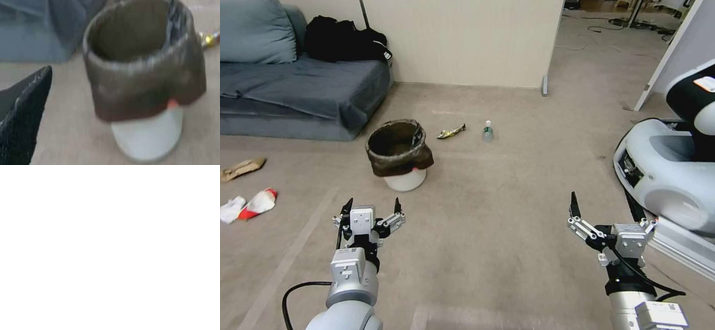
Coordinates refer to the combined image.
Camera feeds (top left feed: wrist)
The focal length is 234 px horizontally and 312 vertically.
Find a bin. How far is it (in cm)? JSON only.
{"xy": [145, 86], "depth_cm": 48.0}
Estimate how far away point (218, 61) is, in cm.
80.1
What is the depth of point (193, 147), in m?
0.62
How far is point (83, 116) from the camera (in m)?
0.77
